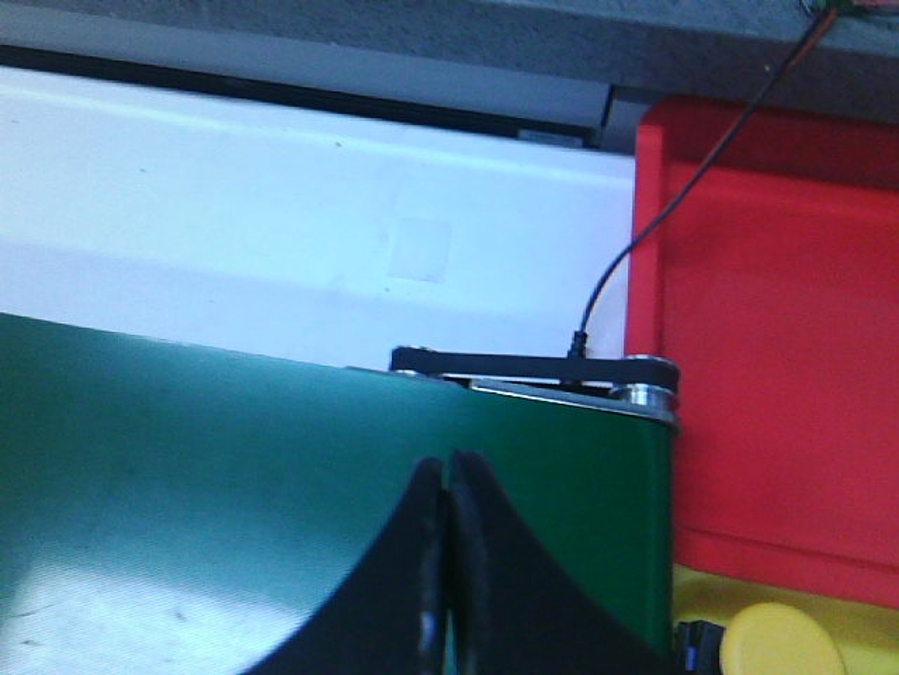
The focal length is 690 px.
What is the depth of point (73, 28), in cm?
42.0
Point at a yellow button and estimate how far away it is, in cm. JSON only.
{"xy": [773, 639], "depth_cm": 21.6}
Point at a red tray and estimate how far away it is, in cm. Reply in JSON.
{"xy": [766, 284], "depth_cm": 36.7}
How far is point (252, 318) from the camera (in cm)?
35.7
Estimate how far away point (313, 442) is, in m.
0.251
